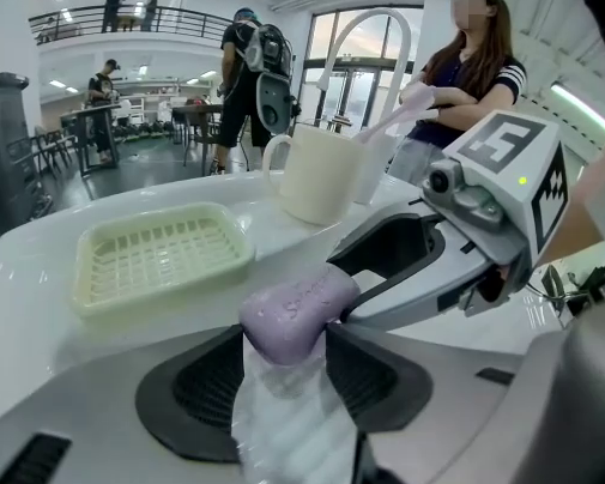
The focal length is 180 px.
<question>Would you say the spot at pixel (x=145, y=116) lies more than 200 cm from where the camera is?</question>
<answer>yep</answer>
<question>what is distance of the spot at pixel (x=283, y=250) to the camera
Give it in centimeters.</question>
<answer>16.0 cm</answer>
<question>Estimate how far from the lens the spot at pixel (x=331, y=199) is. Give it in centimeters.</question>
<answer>18.1 cm</answer>
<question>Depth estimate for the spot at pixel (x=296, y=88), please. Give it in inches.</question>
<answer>183.8 in</answer>
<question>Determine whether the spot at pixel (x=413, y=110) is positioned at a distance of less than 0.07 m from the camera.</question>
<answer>nope</answer>
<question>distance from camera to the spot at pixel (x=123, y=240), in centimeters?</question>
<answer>9.9 cm</answer>
